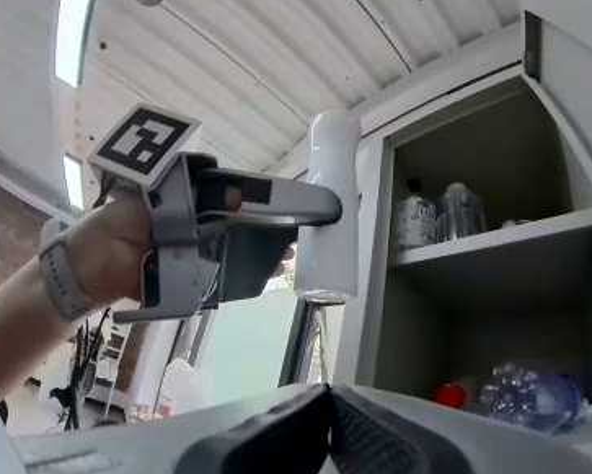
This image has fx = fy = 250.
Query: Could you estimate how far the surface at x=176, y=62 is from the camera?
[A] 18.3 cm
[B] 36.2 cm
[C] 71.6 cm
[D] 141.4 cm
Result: D
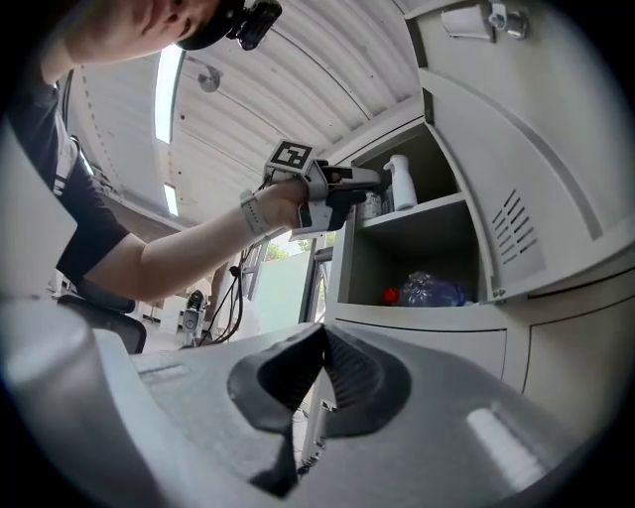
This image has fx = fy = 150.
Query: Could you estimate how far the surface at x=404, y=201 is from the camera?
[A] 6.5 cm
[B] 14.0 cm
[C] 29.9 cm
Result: C
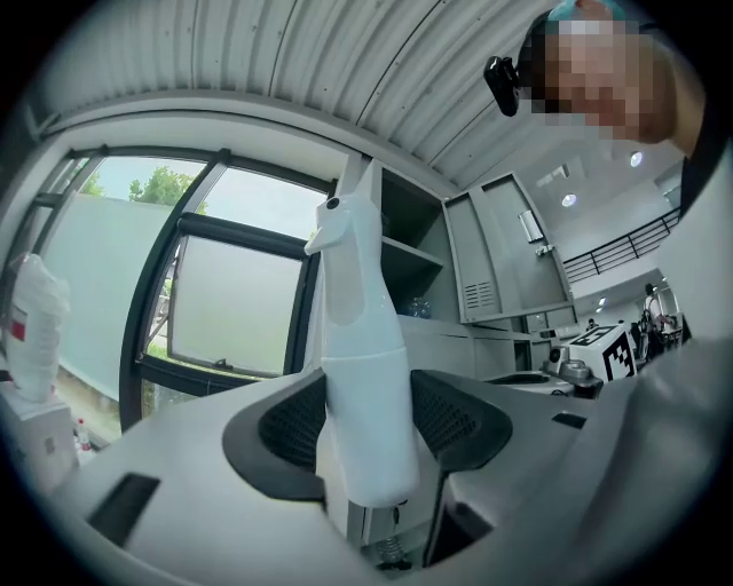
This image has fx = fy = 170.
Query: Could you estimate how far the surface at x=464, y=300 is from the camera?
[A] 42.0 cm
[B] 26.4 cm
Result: A
